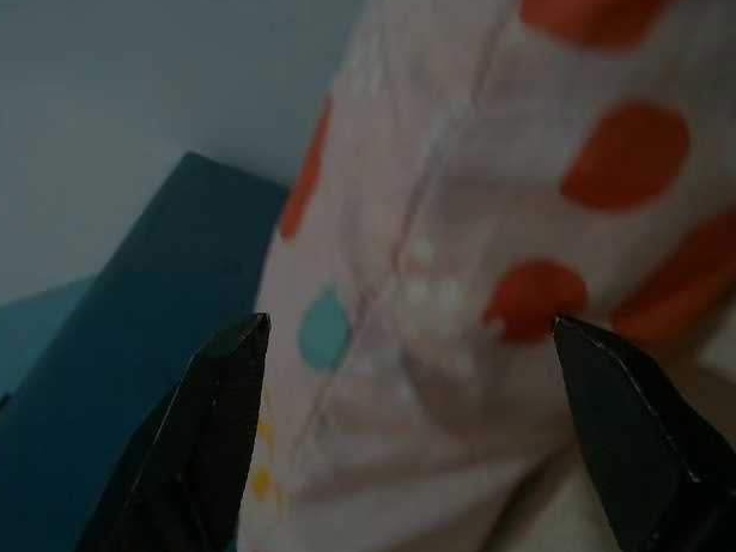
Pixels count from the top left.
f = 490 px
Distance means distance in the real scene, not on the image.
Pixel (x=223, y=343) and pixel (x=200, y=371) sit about 1.1 centimetres from each other.
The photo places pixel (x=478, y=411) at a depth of 14.2 centimetres.
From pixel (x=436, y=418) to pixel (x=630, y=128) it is 9.1 centimetres.
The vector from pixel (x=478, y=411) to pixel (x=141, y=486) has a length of 9.9 centimetres.
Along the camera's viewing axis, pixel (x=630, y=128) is 9.6 centimetres out.
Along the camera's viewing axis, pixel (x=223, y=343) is 9.5 centimetres out.
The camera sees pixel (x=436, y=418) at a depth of 14.3 centimetres.
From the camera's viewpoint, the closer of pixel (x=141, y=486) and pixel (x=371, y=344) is pixel (x=141, y=486).
